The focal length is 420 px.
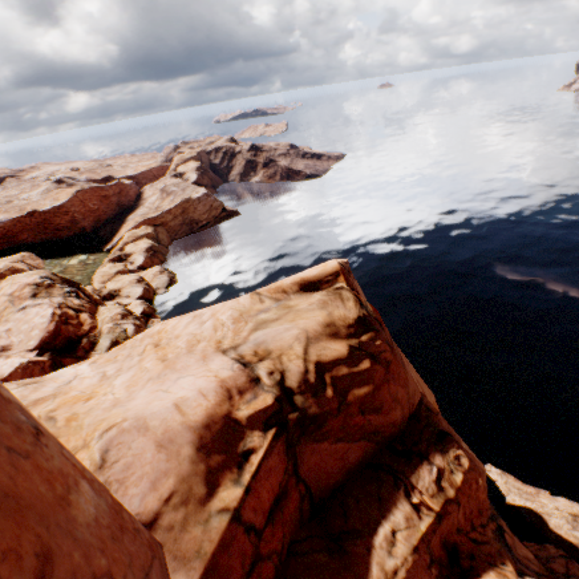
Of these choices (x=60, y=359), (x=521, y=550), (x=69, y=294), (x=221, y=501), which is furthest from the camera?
(x=69, y=294)

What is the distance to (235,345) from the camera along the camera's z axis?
15959 millimetres

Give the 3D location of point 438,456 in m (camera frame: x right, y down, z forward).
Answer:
(5.41, 5.96, 15.06)

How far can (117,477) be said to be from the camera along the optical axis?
1106 centimetres

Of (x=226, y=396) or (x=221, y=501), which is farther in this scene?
(x=226, y=396)

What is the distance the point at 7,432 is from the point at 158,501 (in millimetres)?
7242

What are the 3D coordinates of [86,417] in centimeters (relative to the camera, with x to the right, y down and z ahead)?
(-557, 355, 1261)

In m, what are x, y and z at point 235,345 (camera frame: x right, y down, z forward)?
(-1.89, 2.05, 15.96)

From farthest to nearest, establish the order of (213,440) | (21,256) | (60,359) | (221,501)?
(21,256), (60,359), (213,440), (221,501)

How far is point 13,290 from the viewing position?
176ft

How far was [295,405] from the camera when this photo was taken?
45.1ft

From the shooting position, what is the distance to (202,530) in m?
10.6

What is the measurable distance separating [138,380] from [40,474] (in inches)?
424

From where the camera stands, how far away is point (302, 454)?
13588 mm

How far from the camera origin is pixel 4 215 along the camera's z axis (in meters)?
80.0

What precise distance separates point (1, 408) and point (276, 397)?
9.43 meters

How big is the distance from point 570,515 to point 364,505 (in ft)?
67.1

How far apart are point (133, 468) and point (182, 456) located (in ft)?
3.92

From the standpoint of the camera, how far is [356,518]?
13.2m

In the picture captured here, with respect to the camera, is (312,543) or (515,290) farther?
(515,290)

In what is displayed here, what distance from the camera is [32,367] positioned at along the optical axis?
148 feet

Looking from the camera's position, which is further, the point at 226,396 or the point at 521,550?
the point at 521,550

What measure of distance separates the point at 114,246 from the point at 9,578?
8493cm
